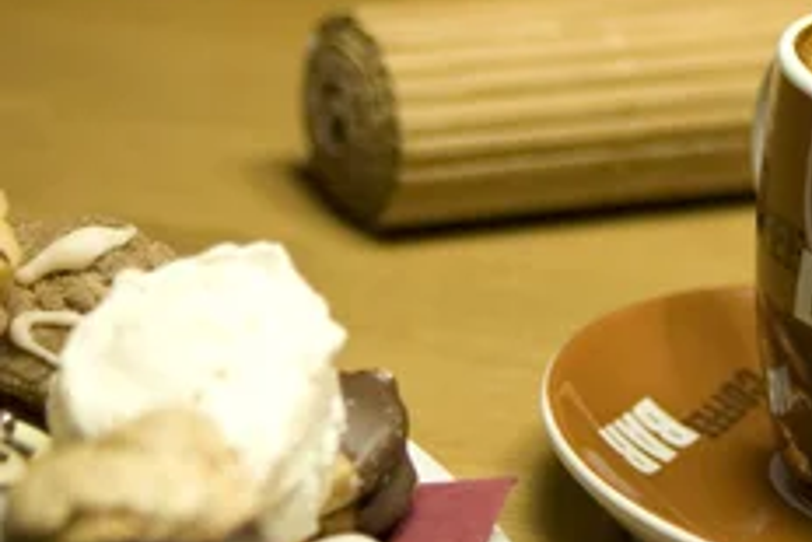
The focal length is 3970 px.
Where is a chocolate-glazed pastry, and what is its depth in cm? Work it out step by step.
Pixel: (372, 456)
Edges: (369, 533), (376, 372)
Size in pixels = √((376 − 369)² + (533 − 372)²) = 161 px
Real size ≈ 2.5 cm
Distance from the camera = focal length × real size ÷ size in pixels = 3970 × 2.5 ÷ 161 = 61.6 cm
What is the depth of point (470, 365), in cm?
76.4
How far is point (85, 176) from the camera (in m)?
0.825
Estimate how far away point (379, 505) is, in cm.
61.9
